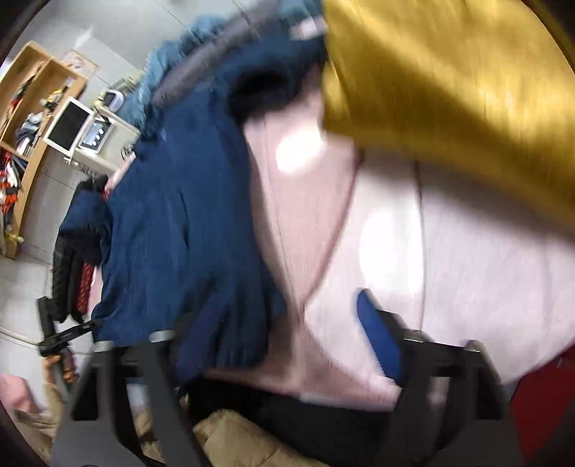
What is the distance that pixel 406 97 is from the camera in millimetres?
82

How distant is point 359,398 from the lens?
0.135 meters

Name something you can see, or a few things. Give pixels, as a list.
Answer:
- yellow garment (449, 79)
- white machine (79, 129)

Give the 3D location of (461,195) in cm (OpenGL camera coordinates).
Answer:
(13.9, 3.0, -13.4)

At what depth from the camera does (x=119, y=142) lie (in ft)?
3.572

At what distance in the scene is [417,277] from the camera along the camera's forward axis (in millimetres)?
142

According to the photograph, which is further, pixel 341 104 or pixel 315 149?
pixel 315 149

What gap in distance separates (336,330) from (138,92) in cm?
199.4

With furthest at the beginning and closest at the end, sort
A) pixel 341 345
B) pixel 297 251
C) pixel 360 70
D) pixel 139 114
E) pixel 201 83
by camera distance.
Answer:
pixel 139 114 > pixel 201 83 > pixel 297 251 > pixel 341 345 > pixel 360 70

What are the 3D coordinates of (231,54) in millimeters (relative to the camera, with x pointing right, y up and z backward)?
(-228, 742, -681)

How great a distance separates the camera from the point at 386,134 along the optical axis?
0.108 m

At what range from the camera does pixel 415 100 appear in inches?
3.15

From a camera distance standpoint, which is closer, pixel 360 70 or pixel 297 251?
pixel 360 70

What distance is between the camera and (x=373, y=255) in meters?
0.165

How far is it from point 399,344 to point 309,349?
11.9cm

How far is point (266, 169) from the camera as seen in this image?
0.866 ft

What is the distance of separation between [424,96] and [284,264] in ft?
0.580

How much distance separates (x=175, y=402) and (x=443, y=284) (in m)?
0.172
